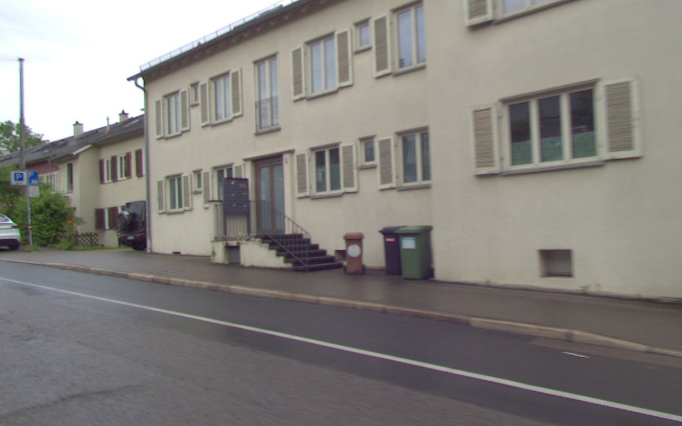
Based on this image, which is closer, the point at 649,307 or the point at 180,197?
the point at 649,307

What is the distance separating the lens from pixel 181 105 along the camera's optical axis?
18956mm

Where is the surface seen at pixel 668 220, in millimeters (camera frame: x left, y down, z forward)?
(-4747, 109, 7671)

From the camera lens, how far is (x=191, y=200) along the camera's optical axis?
18592 millimetres

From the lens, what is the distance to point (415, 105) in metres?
12.2

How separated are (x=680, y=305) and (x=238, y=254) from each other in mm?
10453

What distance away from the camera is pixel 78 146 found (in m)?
38.6

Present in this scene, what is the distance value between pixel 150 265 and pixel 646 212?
13.7m

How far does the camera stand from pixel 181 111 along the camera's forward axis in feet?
62.3

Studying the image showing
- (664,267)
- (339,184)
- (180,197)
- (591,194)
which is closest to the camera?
(664,267)

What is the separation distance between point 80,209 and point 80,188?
3.85 feet

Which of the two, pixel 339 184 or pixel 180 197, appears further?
pixel 180 197

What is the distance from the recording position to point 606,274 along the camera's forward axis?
8295 mm

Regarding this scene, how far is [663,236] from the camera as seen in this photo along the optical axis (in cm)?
771

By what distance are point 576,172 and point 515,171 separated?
1113 millimetres

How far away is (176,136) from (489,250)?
13352 mm

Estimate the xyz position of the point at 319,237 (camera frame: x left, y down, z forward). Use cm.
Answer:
(53, 63, 1436)

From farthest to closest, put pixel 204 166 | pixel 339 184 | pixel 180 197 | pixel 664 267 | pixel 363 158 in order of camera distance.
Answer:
pixel 180 197 → pixel 204 166 → pixel 339 184 → pixel 363 158 → pixel 664 267

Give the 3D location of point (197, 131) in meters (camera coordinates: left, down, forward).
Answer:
(4.74, -2.61, 18.37)

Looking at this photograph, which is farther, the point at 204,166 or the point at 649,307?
the point at 204,166

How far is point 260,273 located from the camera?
539 inches

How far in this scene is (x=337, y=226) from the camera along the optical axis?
13935mm

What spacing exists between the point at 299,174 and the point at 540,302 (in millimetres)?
7813
